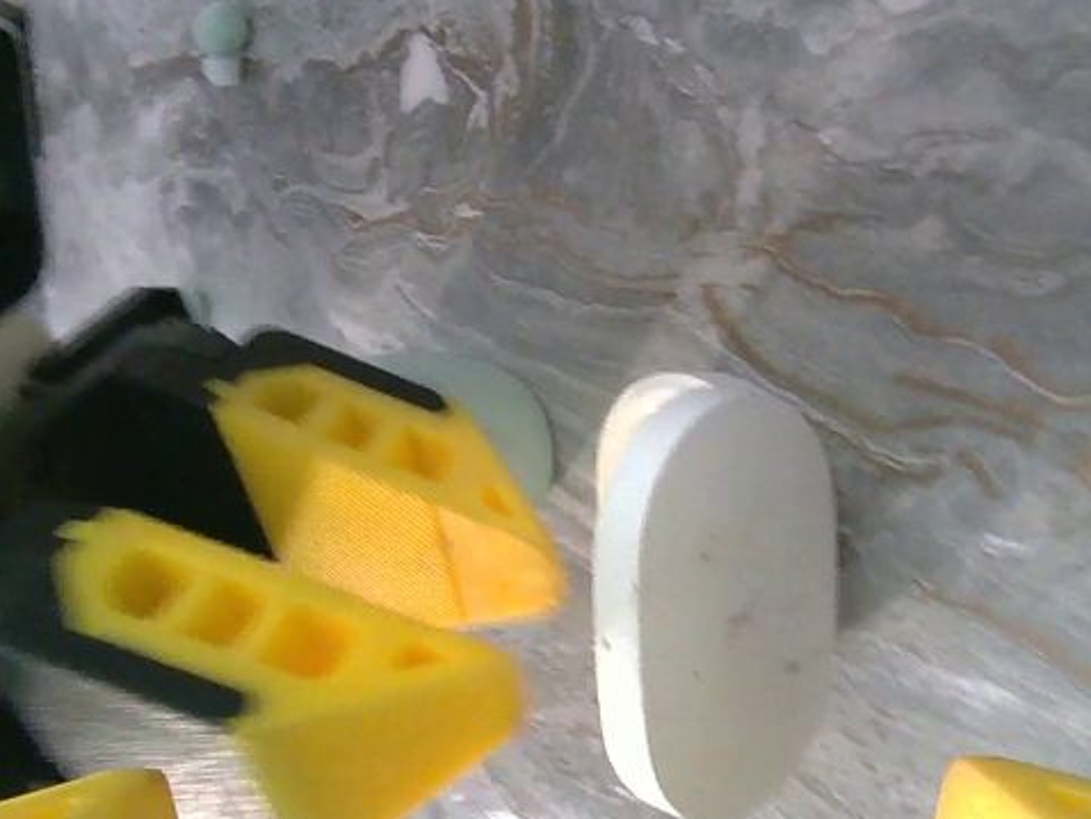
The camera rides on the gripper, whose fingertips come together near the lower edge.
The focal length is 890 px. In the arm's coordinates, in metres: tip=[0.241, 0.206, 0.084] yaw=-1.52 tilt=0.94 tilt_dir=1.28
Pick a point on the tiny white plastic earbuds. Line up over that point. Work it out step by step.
Tiny white plastic earbuds: pixel (222, 28)
Going straight down, the gripper lands at: (923, 648)
Offset right in the image ≈ -0.236 m
Offset up in the image ≈ 0.146 m
Image right, in the arm's axes = (cos(yaw), sin(yaw)) = (cos(-1.52), sin(-1.52)) = (0.051, -0.999)
Image up, in the arm's axes = (-sin(yaw), cos(yaw)) = (0.999, 0.051)
Move = offset right * image right + offset up * image up = -0.236 * (0.051, -0.999) + 0.146 * (0.999, 0.051) = (0.134, 0.243) m
Goal = tip + move = (0.241, 0.206) + (0.134, 0.243) = (0.375, 0.449) m
Length of the move = sqrt(0.134^2 + 0.243^2) = 0.277 m
Lined up before moving (within 0.02 m)? 0.277 >= 0.02, so no
